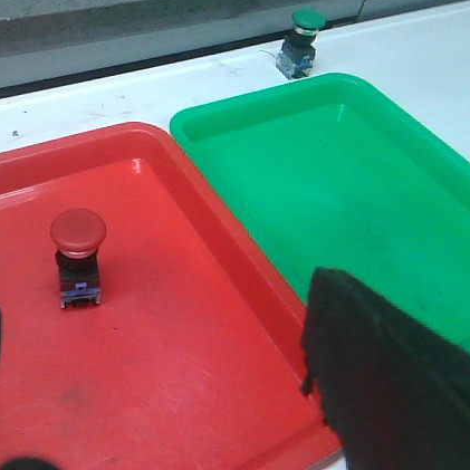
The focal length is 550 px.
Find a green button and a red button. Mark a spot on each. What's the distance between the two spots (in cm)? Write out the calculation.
Green button: at (306, 18), depth ≈ 64.0 cm
Red button: at (77, 230), depth ≈ 37.5 cm
Difference across the image ≈ 31.7 cm
Depth difference = 64.0 − 37.5 = 26.5 cm
Straight-line distance = √(difference across the image² + depth difference²) = √(31.7² + 26.5²) = 41.3 cm
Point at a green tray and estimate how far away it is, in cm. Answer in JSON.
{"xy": [335, 180], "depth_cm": 55.2}
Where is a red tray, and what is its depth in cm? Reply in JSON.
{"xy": [176, 374], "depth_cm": 38.7}
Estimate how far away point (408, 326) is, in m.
0.08
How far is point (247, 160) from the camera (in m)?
0.56
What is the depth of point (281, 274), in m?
0.43
